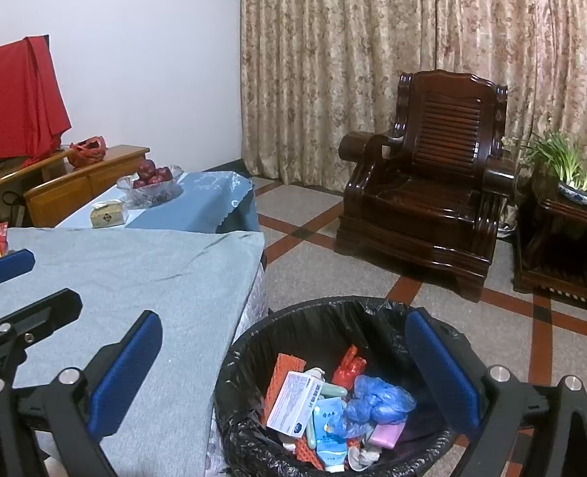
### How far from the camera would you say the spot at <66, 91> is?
approximately 137.5 centimeters

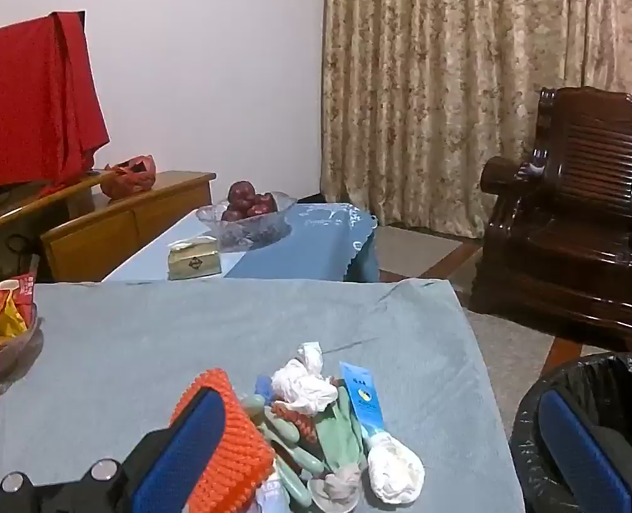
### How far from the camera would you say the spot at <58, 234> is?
approximately 117.2 centimeters

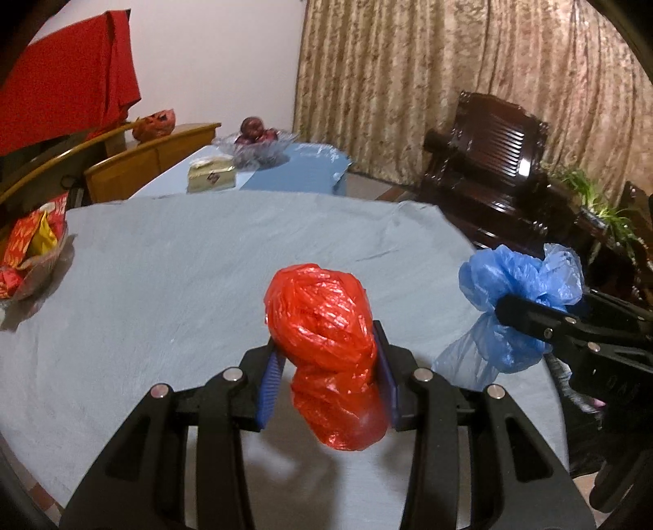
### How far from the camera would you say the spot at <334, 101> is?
approximately 195.3 centimeters

